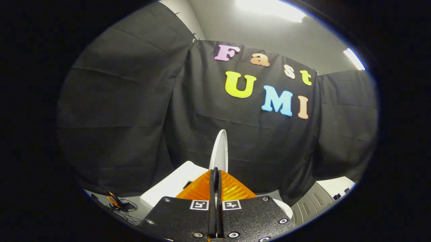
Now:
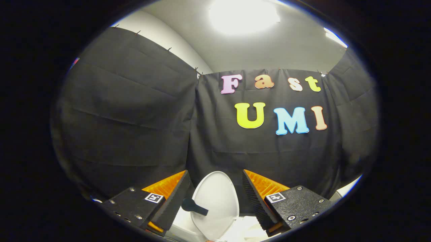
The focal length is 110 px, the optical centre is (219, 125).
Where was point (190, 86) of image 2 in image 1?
[184, 47]
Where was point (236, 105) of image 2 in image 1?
[227, 72]
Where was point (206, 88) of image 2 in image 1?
[200, 52]
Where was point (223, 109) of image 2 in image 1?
[213, 73]
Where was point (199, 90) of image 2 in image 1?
[192, 51]
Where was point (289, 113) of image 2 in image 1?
[277, 93]
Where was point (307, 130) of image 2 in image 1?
[290, 114]
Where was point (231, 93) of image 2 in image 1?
[224, 61]
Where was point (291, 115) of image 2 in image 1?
[278, 96]
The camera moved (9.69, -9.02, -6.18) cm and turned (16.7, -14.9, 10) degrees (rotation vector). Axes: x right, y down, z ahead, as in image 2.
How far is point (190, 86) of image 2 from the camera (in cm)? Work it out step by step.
Same point in image 1: (184, 47)
Lens distortion: too large to triangulate
Depth by eye ~ 133.0 cm
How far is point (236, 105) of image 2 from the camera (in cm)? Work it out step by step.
Same point in image 1: (227, 72)
Lens distortion: too large to triangulate
Depth by eye ~ 120.1 cm
